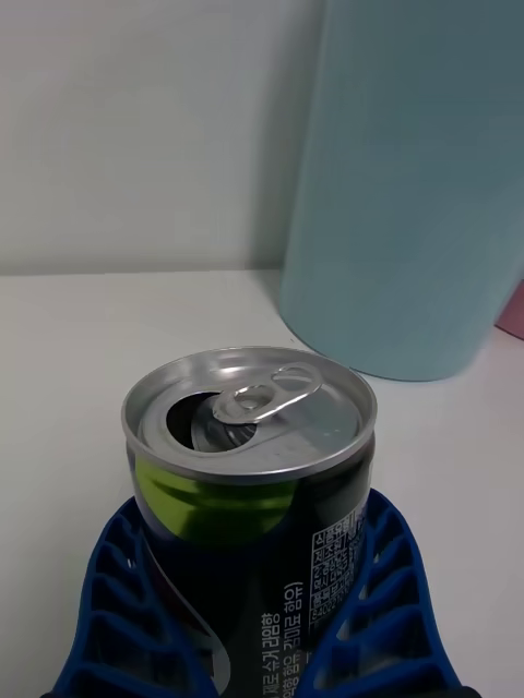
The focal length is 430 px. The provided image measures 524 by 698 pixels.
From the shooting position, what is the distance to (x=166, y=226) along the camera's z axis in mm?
325

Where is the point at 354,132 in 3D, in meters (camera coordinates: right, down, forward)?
(0.046, -0.107, 0.209)

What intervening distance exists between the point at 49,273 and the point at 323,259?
0.21 meters

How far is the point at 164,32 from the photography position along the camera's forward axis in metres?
0.25

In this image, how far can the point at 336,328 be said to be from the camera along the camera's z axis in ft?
0.88

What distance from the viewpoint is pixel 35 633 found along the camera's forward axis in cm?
14.0

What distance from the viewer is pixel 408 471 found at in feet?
0.71

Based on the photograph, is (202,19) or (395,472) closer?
(395,472)

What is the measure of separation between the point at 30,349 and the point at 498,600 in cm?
26.2

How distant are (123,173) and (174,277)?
81 millimetres

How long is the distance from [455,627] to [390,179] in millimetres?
194

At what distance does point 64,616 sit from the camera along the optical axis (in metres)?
0.14

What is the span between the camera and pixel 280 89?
0.29 metres

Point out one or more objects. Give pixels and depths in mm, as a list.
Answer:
- light blue bin (415, 185): 205 mm

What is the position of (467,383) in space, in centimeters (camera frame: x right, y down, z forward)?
(13.6, 2.1, 28.1)

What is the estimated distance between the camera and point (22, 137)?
0.26 m

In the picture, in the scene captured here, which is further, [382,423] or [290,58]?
[290,58]

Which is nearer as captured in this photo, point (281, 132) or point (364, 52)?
point (364, 52)
